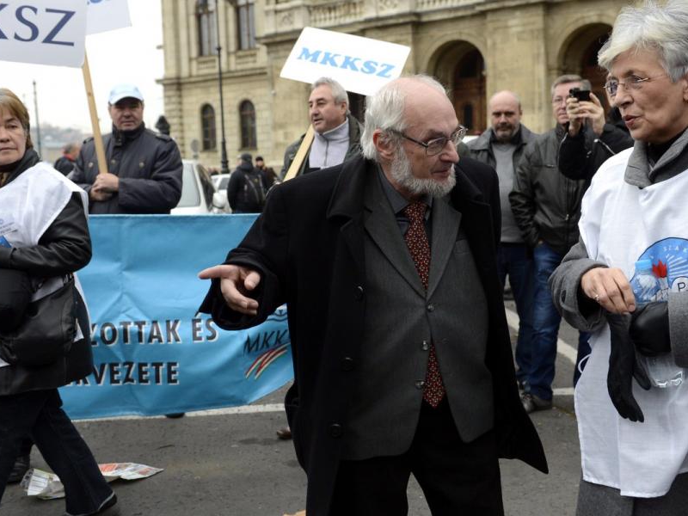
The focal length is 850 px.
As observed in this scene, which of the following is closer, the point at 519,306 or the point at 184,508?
the point at 184,508

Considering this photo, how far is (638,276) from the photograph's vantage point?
2.11 metres

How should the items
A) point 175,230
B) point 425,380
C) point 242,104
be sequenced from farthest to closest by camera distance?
point 242,104, point 175,230, point 425,380

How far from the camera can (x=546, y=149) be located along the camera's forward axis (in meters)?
5.78

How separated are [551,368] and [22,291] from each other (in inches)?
137

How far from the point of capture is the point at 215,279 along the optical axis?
243 cm

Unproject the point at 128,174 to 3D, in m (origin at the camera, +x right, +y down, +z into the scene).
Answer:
(-1.40, -0.55, 5.64)

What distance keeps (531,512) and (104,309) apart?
8.78 ft

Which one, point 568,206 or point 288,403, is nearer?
point 288,403

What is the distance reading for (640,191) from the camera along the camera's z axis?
216 centimetres

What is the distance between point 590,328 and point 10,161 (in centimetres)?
261

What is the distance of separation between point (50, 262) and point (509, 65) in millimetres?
26070

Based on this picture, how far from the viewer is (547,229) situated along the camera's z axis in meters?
5.64

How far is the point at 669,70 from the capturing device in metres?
2.09

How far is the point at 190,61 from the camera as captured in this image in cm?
4742

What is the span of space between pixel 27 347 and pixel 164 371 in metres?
1.52

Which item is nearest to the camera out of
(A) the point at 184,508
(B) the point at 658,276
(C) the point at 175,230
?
(B) the point at 658,276

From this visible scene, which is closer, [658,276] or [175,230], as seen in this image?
[658,276]

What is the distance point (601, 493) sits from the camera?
2266mm

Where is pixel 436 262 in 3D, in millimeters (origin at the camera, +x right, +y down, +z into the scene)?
(278, 14, 2547)

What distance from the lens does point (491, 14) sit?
28413mm

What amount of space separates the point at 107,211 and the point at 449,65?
28126 millimetres

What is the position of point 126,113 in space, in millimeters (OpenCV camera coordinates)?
(-1401, -932, 5600)
